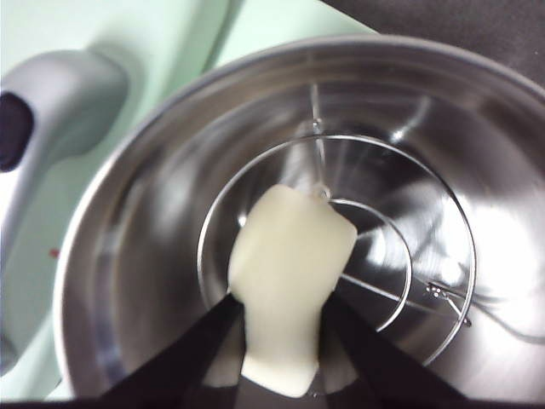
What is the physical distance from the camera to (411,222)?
16.5 cm

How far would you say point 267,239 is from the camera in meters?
0.115

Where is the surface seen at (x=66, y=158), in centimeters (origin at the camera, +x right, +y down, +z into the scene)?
(-7.5, -1.6, 13.6)

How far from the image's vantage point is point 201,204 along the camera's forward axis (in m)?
0.164

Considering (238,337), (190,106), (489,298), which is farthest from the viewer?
(489,298)

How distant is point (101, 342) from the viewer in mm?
112

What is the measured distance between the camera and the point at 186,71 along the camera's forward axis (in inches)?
5.79

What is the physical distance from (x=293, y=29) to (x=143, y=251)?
10.4cm

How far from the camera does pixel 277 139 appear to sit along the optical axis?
0.526 feet

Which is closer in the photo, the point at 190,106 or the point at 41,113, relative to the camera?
the point at 41,113

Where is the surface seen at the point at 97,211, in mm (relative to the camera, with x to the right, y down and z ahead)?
(-54, 3, 115)

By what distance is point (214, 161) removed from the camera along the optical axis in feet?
0.519

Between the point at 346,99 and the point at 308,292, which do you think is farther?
the point at 346,99

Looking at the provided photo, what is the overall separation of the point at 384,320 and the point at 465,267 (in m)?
0.041

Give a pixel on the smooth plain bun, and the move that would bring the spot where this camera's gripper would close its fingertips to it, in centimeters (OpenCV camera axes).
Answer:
(289, 282), offset (0.2, -0.7, -1.1)

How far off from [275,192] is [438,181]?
0.075m

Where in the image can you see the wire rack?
[400,282]

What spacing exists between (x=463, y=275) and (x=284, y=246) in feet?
0.305

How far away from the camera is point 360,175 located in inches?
6.45
